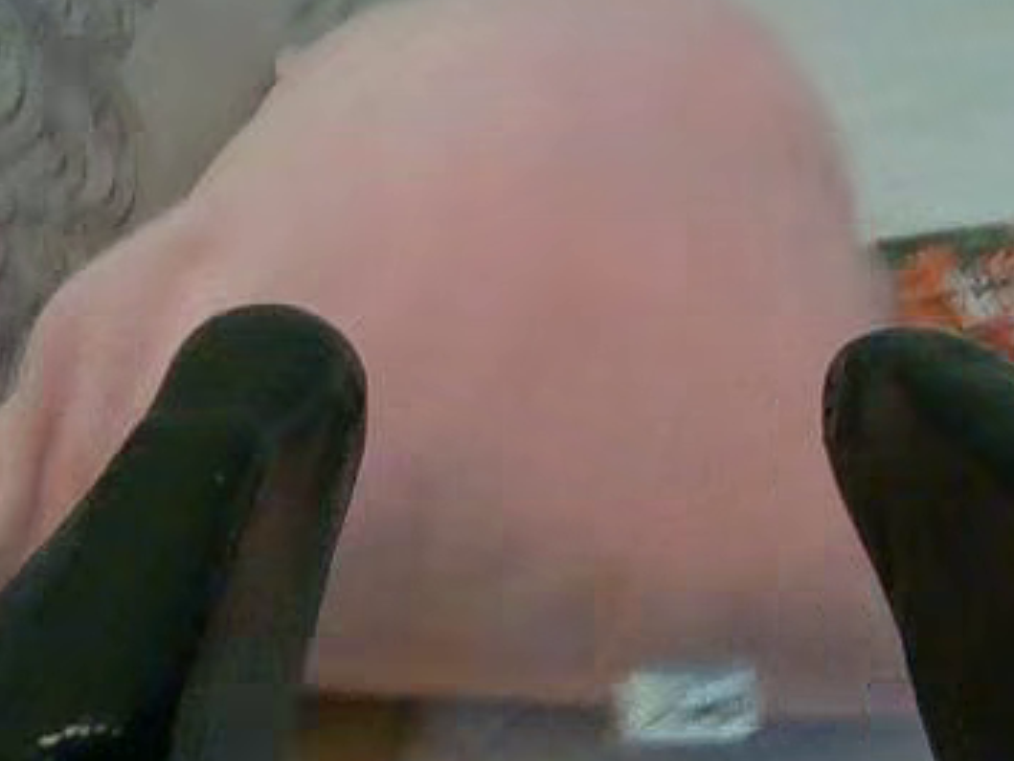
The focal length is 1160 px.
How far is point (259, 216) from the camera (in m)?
0.310
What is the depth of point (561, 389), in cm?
27.0
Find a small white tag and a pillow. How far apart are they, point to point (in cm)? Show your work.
Small white tag: at (670, 707), depth ≈ 24.4 cm
Pillow: at (555, 190), depth ≈ 32.1 cm
Offset in the image plane ≈ 11.6 cm
Depth offset = 32.1 − 24.4 = 7.7 cm
Straight-line distance = √(offset in the image plane² + depth offset²) = √(11.6² + 7.7²) = 13.9 cm
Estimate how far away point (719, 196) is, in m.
0.335
